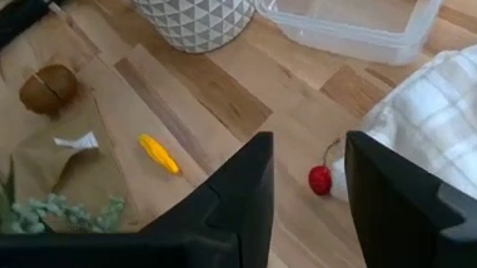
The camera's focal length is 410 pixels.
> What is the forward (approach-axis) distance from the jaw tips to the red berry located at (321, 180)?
18.0cm
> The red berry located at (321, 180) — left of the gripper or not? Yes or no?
no
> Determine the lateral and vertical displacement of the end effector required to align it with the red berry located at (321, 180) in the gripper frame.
right: 2.5cm, down: 13.6cm
